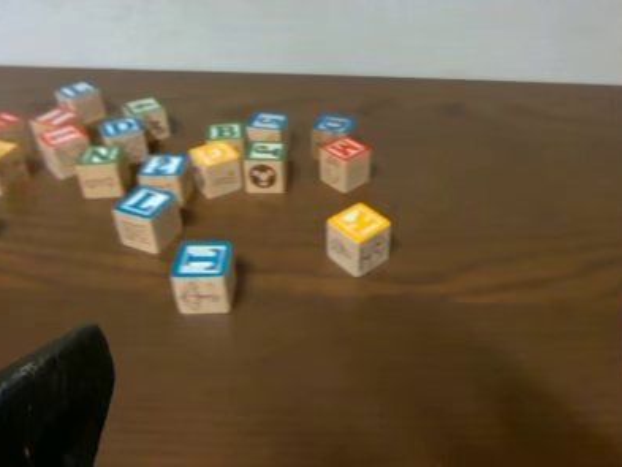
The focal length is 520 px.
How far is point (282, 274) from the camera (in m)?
0.333
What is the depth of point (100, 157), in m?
0.388
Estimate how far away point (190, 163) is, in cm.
39.3
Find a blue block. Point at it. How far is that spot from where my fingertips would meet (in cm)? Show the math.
Where the fingertips would meet: pixel (357, 368), depth ≈ 9.5 cm
Blue block: pixel (201, 269), depth ≈ 29.1 cm
Forward = object depth - fingertip depth = 29.1 - 9.5 = 19.6 cm
Right of the fingertips ≈ -8.9 cm
Down from the fingertips ≈ 1.6 cm
Total distance = sqrt(forward^2 + right^2 + down^2) = sqrt(19.6^2 + (-8.9)^2 + 1.6^2) = 21.6 cm
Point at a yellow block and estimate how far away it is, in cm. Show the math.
Pixel: (358, 238)
Edges: (359, 203), (359, 276)
Span in the image = 276 - 203 = 73 px
Actual span ≈ 4.8 cm
Depth = focal length * actual span / span in the image = 520 * 4.8 / 73 = 34.2 cm
